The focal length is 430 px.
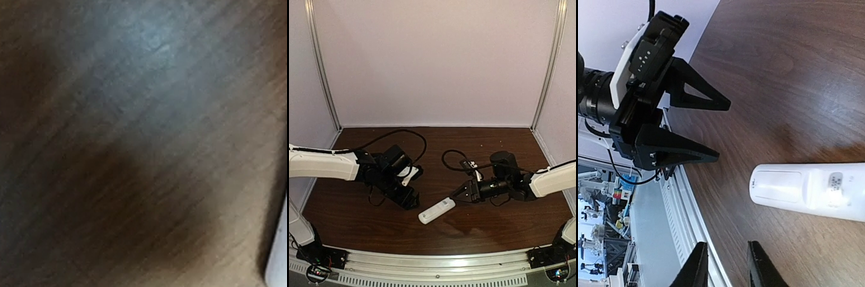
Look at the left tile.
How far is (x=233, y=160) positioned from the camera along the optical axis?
0.150 metres

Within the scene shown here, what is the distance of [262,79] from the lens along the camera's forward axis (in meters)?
0.149

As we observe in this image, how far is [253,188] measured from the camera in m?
0.151

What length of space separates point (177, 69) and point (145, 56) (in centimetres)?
1.2

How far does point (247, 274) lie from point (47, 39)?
0.368ft

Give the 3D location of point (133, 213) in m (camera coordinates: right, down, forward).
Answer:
(-0.004, 0.025, 0.150)

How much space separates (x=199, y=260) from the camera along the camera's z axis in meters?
0.152

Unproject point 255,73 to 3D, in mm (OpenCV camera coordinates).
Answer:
(40, -26, 149)

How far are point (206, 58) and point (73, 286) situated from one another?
95mm

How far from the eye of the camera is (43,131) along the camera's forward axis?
0.483 ft

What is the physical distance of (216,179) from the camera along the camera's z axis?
0.150 metres

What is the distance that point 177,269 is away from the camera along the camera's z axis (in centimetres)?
15.1

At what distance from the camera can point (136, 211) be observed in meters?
0.150

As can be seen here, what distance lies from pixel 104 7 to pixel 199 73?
4.1 cm

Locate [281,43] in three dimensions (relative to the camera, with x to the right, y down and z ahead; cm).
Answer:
(5.0, -3.7, 14.9)

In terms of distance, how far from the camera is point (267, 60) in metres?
0.149

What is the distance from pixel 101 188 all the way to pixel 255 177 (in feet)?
0.183

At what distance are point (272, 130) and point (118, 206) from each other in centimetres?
6.2
